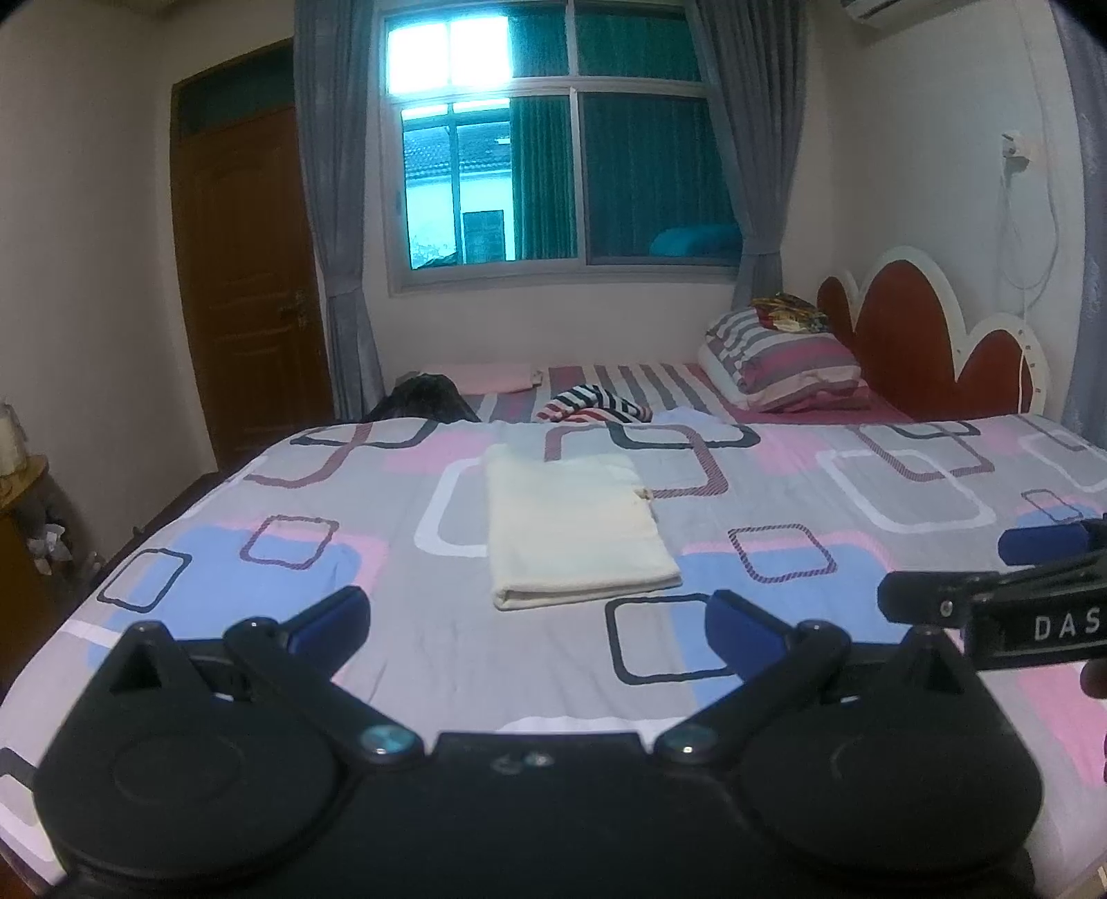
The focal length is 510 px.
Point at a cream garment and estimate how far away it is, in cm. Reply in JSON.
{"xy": [575, 530], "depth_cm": 52.7}
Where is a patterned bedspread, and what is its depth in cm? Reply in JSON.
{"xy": [901, 499], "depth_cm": 59.1}
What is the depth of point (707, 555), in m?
0.512
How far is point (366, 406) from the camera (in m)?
2.207
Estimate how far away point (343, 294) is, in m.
2.011
